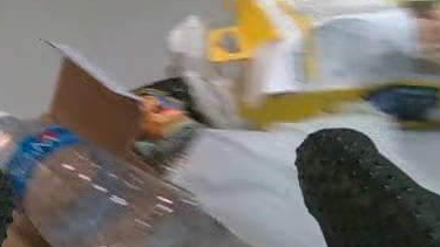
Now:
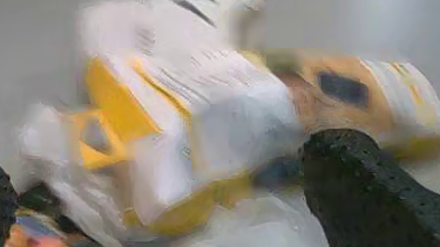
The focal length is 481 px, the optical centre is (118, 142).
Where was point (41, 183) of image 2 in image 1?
[179, 75]
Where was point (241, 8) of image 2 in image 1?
out of view
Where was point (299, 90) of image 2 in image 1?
[425, 22]
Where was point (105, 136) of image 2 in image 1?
[236, 44]
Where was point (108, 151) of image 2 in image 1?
[235, 53]
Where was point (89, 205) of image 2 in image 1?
[211, 92]
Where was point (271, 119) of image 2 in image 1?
[389, 43]
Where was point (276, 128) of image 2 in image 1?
[392, 52]
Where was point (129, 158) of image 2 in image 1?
[250, 57]
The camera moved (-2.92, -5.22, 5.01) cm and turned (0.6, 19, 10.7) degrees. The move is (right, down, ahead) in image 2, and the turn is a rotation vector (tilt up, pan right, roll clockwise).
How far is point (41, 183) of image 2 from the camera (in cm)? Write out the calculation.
Same point in image 1: (179, 75)
Lens distortion: small
With the camera's turn undone = (179, 75) rotated by (-0.6, -19, -10.7) degrees = (5, 84)
Disparity in y = 84 - 183 = -99 px
Pixels from centre = 84 - 142 = -58 px
Depth = (focal length · move down - pixels from centre · move ahead) / disparity = (481 · (-5.22) - (-58) · 5.01) / (-99) = (-2510.82 - (-290.58)) / (-99) = -2220.24 / (-99) = 22.4 cm
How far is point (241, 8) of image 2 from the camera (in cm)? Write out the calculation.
Same point in image 1: out of view, so can't triangulate
Depth by eye ≈ 31.0 cm
